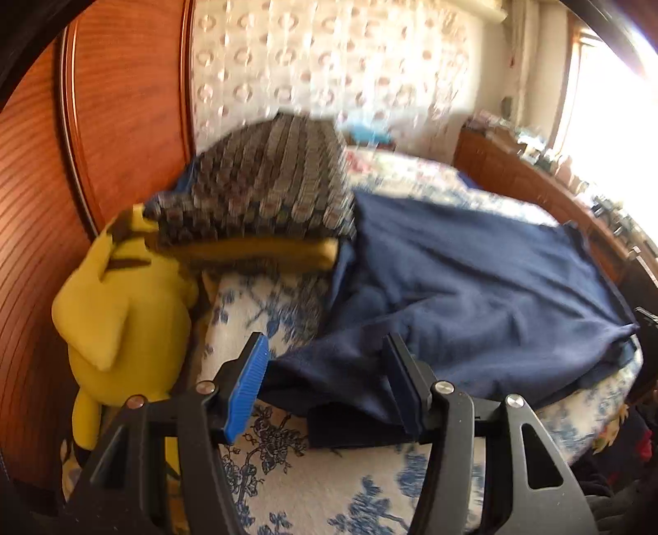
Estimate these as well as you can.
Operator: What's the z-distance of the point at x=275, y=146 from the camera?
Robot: 25.8 cm
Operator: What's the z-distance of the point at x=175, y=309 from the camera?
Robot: 36.2 cm
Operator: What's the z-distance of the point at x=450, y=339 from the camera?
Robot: 15.6 cm
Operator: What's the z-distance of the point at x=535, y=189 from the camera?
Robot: 114.6 cm
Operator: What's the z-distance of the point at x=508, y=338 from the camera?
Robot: 16.7 cm
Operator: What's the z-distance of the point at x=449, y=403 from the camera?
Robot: 6.4 cm
